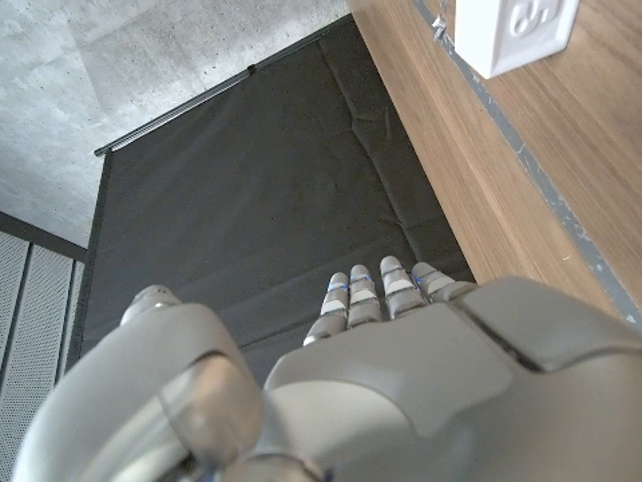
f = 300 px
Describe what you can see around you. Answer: My grey robotic hand fills the lower part of the view, with its fingers pointing away from the camera. Behind it hangs a large black sheet in front of a grey concrete-like surface. On the right is a wood-grain surface with a grey strip along it and a white object with a raised marking on it.
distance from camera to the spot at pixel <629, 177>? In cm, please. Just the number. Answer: 19
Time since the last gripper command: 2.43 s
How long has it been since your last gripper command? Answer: It has been 2.43 s since my last gripper command.
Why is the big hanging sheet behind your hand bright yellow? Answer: The hanging sheet isn't yellow; it is black.
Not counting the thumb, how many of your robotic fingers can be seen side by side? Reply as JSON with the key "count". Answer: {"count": 4}
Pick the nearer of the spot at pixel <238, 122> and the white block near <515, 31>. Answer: white block near <515, 31>
